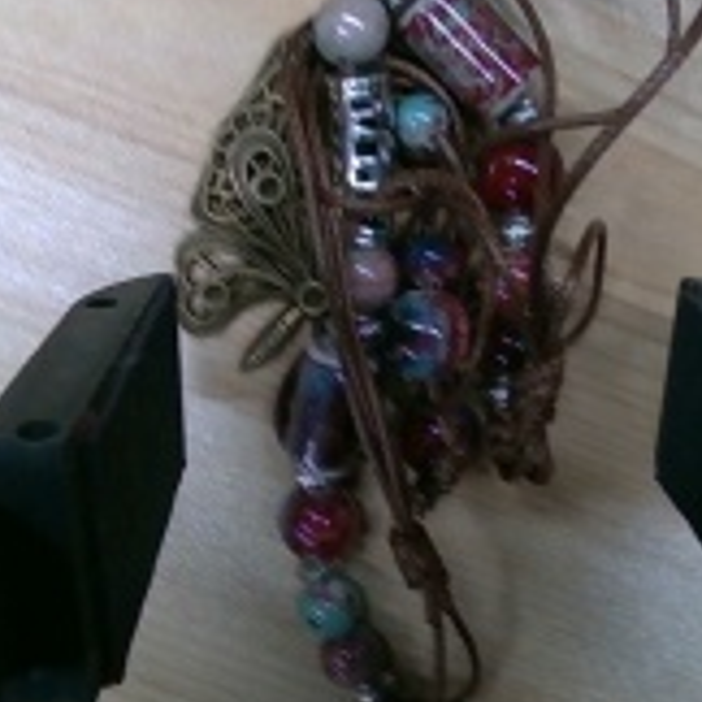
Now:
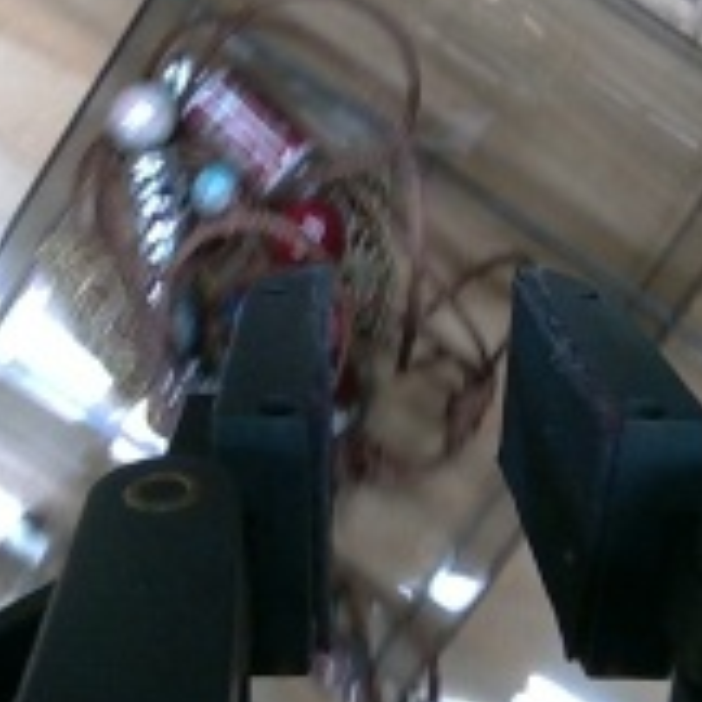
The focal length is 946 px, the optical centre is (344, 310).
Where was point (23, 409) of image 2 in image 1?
out of view
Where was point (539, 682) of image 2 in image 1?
out of view
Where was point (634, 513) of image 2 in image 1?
on the gripper
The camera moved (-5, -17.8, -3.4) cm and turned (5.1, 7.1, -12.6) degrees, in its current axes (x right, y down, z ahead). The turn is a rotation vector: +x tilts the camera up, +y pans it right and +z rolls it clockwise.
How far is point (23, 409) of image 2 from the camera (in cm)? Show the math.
Match in image 1: out of view, so can't triangulate
Depth ≈ 13.4 cm
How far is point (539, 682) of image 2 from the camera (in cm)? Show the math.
Match in image 1: out of view, so can't triangulate
Depth ≈ 13.8 cm
